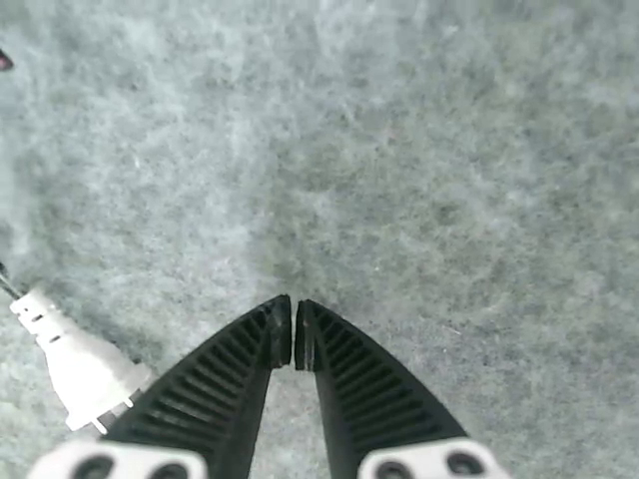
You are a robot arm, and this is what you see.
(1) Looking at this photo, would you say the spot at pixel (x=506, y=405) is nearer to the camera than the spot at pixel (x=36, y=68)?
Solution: no
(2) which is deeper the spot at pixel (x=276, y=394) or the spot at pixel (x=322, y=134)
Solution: the spot at pixel (x=276, y=394)
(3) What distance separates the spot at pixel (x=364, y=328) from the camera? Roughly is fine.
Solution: approximately 13 cm
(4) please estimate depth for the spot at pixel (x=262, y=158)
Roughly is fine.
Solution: approximately 11 cm
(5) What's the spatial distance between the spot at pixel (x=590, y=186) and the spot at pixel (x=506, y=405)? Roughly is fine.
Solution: approximately 7 cm
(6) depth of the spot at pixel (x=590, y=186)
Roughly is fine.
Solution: approximately 11 cm
